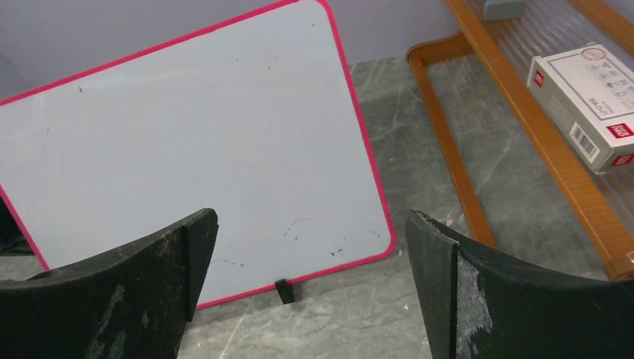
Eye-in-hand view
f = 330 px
**Question:** From the camera, how far is point (136, 78) (inches)? Roughly is fine. Reply in plain English.
**Answer:** Measured from the camera, point (136, 78) is 13 inches away.

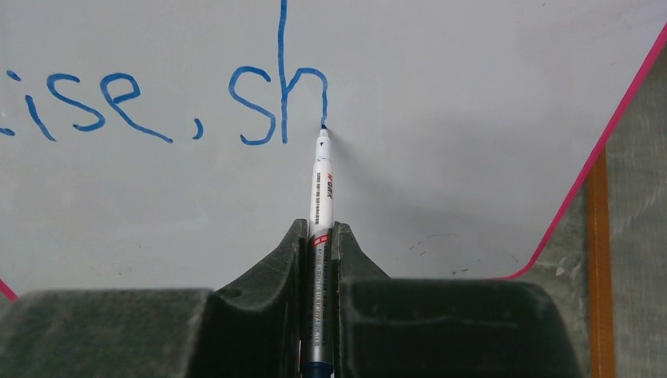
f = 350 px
**Question:** From the camera, how far is point (473, 134) (inches)? Roughly is fine. Reply in plain English.
**Answer:** Measured from the camera, point (473, 134) is 8 inches away.

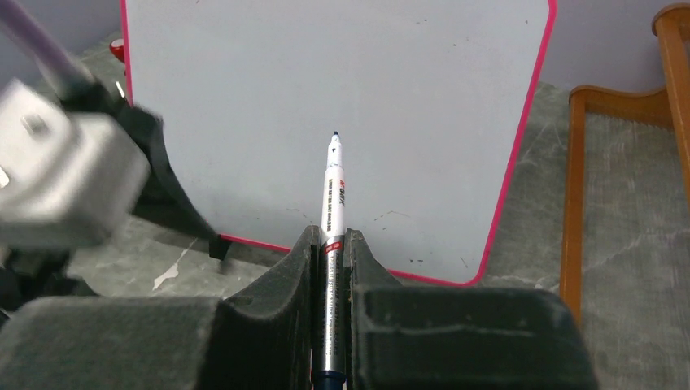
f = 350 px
**Question:** From the camera, how far is point (635, 214) (inches)? Roughly is fine. Reply in plain English.
**Answer:** Measured from the camera, point (635, 214) is 18 inches away.

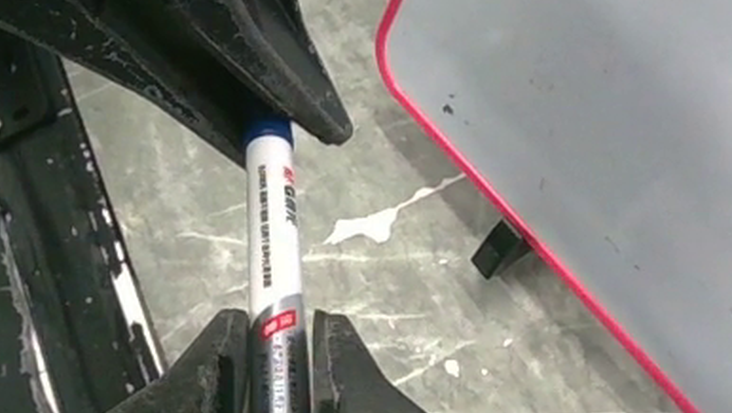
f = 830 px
**Question:** From the camera, how far is point (613, 194) (inches)? Roughly is fine. Reply in plain English.
**Answer:** Measured from the camera, point (613, 194) is 13 inches away.

